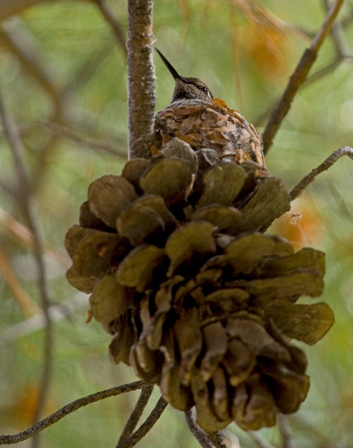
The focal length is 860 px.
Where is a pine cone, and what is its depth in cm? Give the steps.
Position in the image: (200, 284)
Edge pixels: (126, 165), (281, 411)
Size in pixels = sqrt((281 - 126)^2 + (411 - 165)^2) = 291 px
Actual size: about 10.8 cm
Depth = focal length * actual size / size in pixels = 860 * 10.8 / 291 = 31.9 cm
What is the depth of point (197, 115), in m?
0.396
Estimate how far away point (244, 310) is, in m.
0.318
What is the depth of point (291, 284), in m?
0.320
